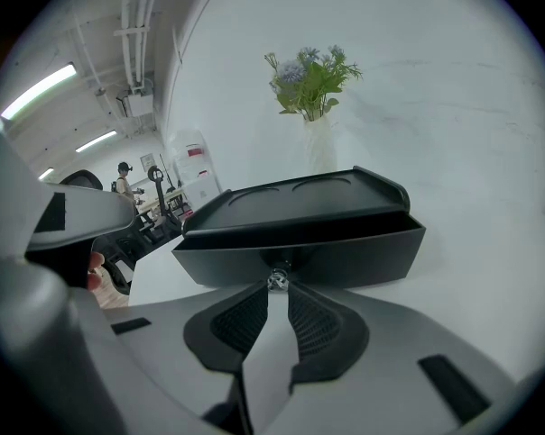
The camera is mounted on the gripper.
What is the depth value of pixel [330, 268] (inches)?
I'd estimate 4.5 in.
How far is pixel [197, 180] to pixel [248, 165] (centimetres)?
64.4 cm or so.
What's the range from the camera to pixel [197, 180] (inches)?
It's about 43.6 in away.
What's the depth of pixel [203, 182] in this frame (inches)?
It's about 45.1 in away.
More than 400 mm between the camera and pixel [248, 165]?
Yep.
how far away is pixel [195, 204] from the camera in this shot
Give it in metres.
It's 1.151 m away.
